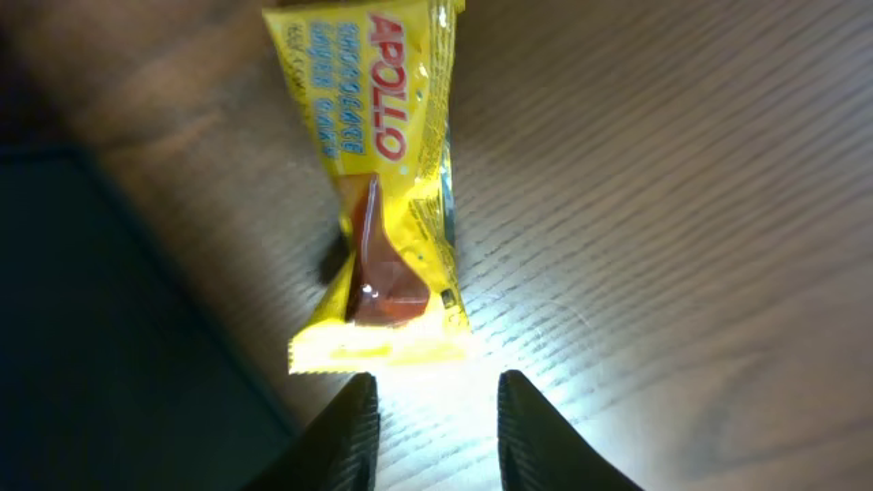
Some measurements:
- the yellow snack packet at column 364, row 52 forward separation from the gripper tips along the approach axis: 4.3 cm.
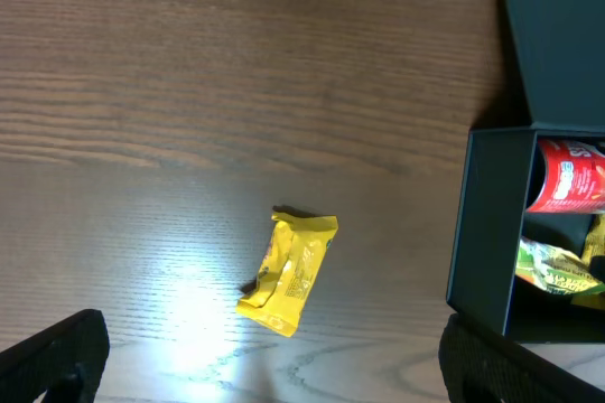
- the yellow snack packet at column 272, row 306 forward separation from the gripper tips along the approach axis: 19.2 cm.
